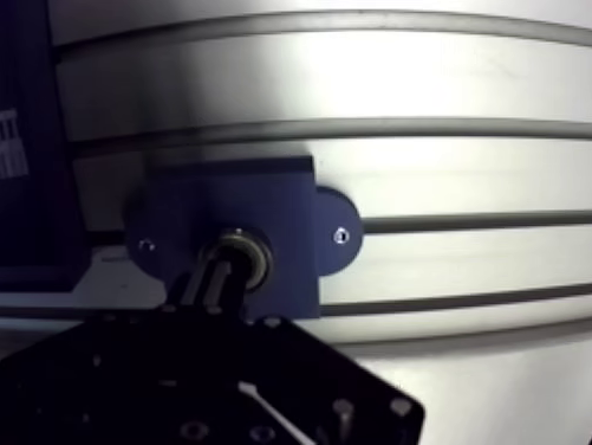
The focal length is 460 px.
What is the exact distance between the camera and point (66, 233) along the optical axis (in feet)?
0.68

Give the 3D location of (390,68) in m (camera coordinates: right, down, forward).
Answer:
(0.042, -0.069, 0.192)

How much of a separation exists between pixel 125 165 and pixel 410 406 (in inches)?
6.87

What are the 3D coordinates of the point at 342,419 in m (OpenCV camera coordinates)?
(0.010, 0.044, 0.094)

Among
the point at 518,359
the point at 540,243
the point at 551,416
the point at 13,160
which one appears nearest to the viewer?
the point at 13,160

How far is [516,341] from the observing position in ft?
0.81

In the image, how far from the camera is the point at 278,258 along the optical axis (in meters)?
0.20

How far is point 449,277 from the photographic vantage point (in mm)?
236

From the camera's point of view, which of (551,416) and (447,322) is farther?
(551,416)

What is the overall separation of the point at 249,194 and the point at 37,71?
0.391 feet

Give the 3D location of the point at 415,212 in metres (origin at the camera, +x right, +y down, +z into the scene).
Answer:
(0.059, -0.005, 0.221)

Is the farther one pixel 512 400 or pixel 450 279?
pixel 512 400

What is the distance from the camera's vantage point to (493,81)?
193 mm

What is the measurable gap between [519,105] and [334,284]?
0.13 meters

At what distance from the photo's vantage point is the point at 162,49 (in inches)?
7.43

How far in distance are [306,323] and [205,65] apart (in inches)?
5.81

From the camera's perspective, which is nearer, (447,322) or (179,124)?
(179,124)

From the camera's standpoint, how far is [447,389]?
25.7cm

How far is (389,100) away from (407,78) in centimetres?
1.3

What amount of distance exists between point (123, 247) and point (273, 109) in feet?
0.36

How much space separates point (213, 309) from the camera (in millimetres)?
132

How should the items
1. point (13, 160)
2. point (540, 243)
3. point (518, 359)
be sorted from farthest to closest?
point (518, 359) → point (540, 243) → point (13, 160)

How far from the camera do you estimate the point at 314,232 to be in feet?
0.65
